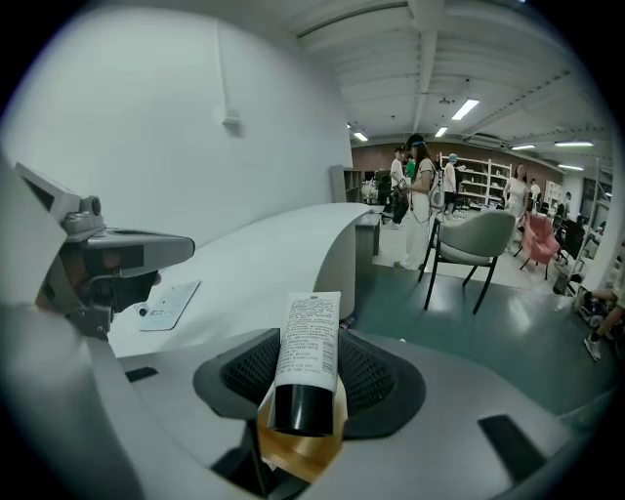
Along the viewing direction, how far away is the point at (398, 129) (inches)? 130.9
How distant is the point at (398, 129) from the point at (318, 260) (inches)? 223.1
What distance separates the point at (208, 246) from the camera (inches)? 21.5
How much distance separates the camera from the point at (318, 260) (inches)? 12.9
